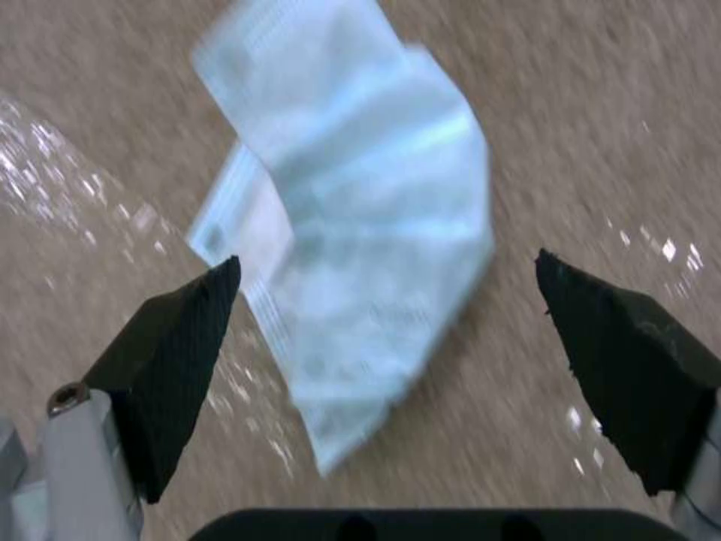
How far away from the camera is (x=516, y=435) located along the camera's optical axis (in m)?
0.16

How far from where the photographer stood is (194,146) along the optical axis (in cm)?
16.1

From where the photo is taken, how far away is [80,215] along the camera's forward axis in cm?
15.8

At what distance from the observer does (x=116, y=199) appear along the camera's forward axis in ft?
0.52

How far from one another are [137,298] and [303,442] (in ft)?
0.28

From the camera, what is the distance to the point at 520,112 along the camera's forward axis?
0.551 feet

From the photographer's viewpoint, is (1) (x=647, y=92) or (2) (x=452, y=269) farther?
(1) (x=647, y=92)

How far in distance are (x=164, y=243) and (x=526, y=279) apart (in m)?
0.16

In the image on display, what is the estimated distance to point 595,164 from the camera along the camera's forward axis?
16.8cm

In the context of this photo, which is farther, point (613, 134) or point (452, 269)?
point (613, 134)

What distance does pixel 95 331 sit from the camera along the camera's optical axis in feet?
0.52

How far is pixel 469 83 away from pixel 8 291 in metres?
0.21

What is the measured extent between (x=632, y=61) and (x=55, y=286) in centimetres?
27.0

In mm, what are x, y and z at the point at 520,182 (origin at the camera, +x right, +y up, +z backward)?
(73, 31, -167)

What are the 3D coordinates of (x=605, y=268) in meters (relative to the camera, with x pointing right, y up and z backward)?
(0.112, 0.001, -0.165)

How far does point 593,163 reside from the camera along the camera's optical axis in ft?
0.55

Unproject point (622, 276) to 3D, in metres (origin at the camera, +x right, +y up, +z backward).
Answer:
(0.119, -0.002, -0.164)

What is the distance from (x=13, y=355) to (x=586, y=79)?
0.27m

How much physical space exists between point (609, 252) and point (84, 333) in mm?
236

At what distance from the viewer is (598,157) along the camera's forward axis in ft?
0.55
